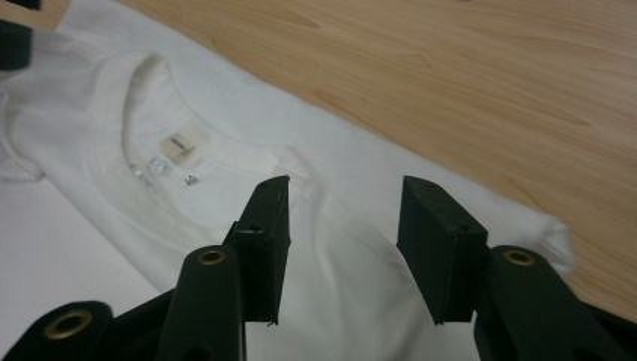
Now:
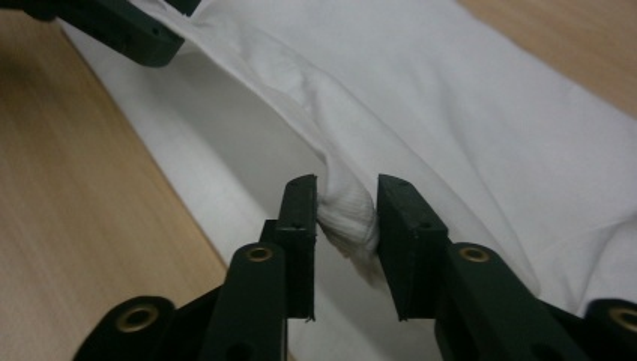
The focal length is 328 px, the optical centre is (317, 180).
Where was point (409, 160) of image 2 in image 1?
hidden
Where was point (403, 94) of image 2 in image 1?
[177, 204]
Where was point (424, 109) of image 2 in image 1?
[202, 217]
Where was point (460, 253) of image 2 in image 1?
on the gripper
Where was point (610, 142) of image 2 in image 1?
hidden
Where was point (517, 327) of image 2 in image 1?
on the gripper
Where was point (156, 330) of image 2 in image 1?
on the gripper
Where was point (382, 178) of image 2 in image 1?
on the gripper
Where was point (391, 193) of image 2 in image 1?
on the gripper
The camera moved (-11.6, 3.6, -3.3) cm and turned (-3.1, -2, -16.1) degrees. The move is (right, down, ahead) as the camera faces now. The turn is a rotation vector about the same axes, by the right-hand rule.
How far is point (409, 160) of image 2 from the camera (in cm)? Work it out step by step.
Match in image 1: hidden, so can't triangulate
Depth by eye ≈ 17.2 cm
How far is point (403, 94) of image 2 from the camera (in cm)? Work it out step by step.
Match in image 1: (177, 204)
Lens distortion: small
Without the rotation = (177, 204) rotated by (3.1, 2, 16.1) degrees = (191, 149)
Shift in x = 191 − 403 = -212 px
Pixels from centre = 191 − 317 = -126 px
Depth = (focal length × move right − pixels from centre × move ahead) ÷ shift = (328 × (-11.6) − (-126) × (-3.3)) ÷ (-212) = (-3804.8 − 415.8) ÷ (-212) = -4220.6 ÷ (-212) = 19.9 cm
